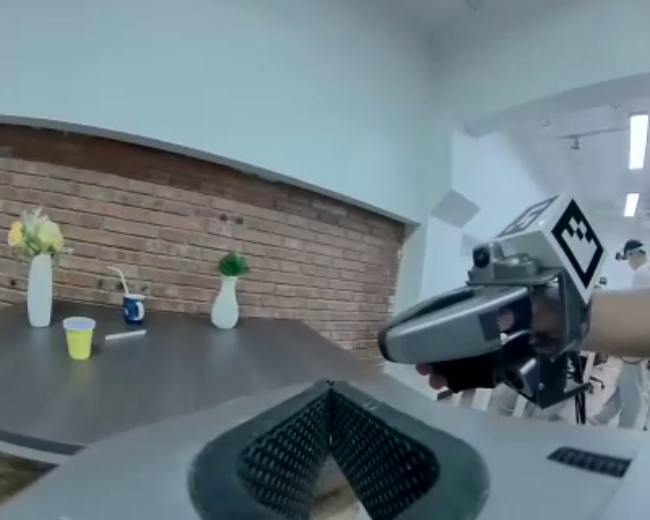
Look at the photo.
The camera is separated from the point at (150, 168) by 89.8 cm.
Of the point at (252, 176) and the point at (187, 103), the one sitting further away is the point at (252, 176).
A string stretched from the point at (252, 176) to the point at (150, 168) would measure 46.2 cm.
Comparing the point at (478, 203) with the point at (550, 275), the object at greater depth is the point at (478, 203).
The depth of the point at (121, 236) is 85.3 cm.
